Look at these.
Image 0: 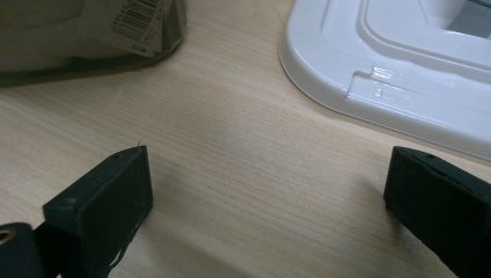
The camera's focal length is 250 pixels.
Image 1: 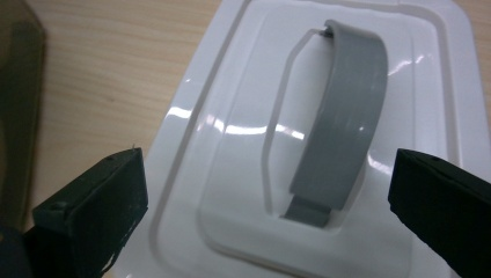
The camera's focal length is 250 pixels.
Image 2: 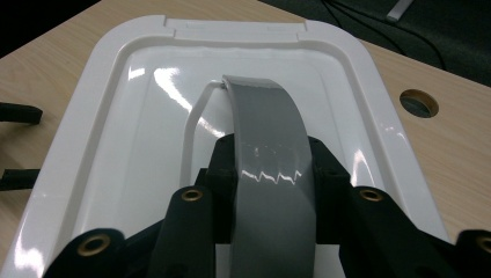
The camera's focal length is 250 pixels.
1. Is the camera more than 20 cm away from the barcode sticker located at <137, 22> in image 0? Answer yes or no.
No
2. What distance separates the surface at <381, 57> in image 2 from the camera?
The depth is 38.3 cm.
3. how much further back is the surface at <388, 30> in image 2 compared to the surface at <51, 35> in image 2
About 99.9 cm.
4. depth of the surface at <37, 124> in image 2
31.6 cm from the camera.
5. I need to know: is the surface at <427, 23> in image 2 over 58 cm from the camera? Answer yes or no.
Yes
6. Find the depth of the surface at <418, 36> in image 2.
Maybe 138.5 cm.
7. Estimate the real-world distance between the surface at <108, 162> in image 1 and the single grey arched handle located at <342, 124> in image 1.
8.3 cm
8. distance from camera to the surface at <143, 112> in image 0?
Estimated at 11.7 cm.
